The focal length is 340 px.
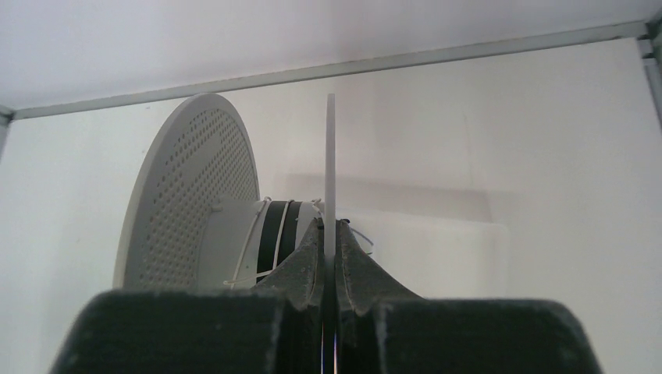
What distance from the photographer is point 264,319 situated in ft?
0.105

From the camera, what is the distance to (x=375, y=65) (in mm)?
528

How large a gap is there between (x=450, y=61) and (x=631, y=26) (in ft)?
0.790

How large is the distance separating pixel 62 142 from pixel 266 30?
480 millimetres

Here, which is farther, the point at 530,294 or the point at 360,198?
the point at 360,198

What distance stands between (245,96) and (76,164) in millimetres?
353

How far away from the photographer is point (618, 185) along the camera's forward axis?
0.398 metres

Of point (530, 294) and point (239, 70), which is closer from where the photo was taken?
point (530, 294)

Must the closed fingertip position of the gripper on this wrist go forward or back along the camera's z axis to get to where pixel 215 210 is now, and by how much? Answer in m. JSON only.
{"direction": "forward", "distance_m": 0.020}

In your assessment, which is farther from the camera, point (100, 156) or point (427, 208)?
point (100, 156)

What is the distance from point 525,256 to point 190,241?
1.289 feet

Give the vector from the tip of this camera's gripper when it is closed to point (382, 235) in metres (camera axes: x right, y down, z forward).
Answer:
(0.067, 0.048, 0.301)

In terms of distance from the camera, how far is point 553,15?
448 millimetres

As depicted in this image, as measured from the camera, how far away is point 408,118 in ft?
1.595

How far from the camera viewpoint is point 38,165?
64.4 centimetres

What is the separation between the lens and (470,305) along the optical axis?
0.108 feet

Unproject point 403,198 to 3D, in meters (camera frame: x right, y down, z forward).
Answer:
(0.094, 0.015, 0.457)

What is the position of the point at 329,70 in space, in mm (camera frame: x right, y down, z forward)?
(-8, -190, 546)

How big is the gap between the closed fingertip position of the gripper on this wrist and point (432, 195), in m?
0.327

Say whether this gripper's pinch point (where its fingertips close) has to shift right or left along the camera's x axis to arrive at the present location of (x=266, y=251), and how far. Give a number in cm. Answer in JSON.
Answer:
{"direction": "left", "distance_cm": 3.0}

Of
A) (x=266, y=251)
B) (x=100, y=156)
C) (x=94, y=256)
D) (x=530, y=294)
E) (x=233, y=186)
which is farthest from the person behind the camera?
(x=100, y=156)

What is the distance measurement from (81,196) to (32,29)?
0.888ft

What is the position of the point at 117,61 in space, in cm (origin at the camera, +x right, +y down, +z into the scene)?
(-35.6, -20.6, 54.8)

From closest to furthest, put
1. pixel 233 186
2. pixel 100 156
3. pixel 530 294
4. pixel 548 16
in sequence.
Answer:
1. pixel 233 186
2. pixel 530 294
3. pixel 548 16
4. pixel 100 156

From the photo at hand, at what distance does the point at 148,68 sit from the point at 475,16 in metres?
0.517

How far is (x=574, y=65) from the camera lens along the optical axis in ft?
1.474

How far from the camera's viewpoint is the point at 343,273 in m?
0.086
